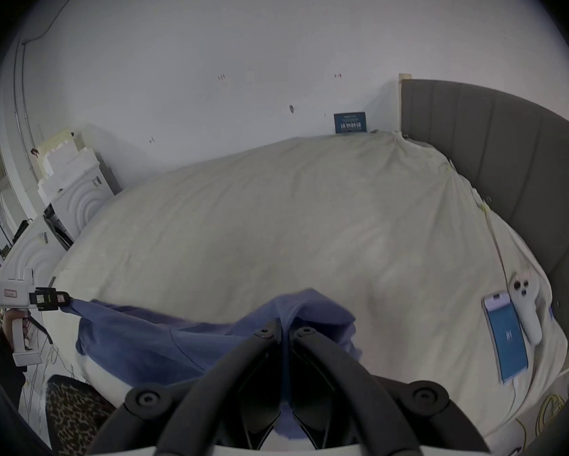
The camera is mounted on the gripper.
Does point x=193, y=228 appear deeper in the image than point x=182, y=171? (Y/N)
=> N
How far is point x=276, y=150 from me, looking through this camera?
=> 888 mm
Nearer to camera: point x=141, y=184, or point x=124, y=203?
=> point x=124, y=203
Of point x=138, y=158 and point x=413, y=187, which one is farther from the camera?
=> point x=138, y=158
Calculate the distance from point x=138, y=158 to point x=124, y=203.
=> 507 mm
